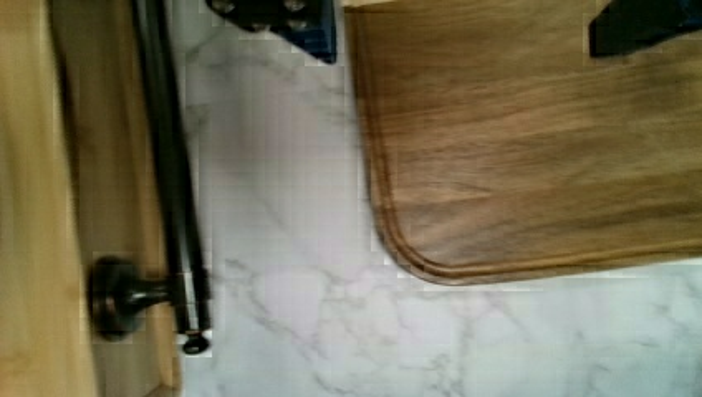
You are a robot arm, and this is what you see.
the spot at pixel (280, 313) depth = 39.4 cm
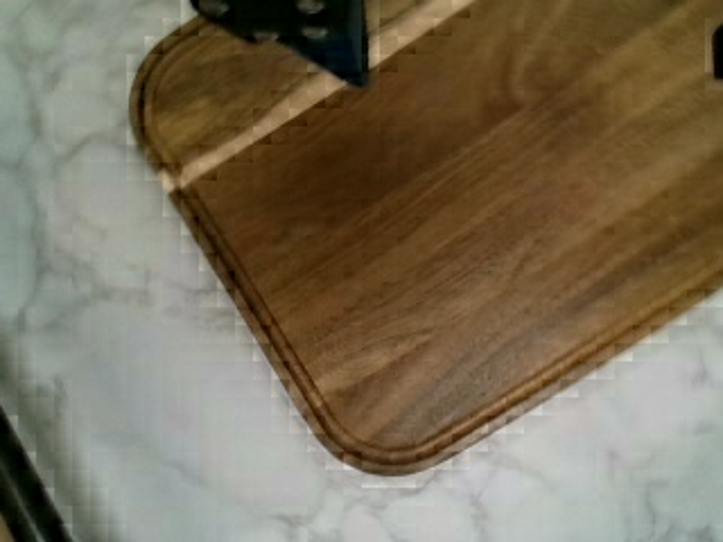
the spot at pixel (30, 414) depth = 44.1 cm
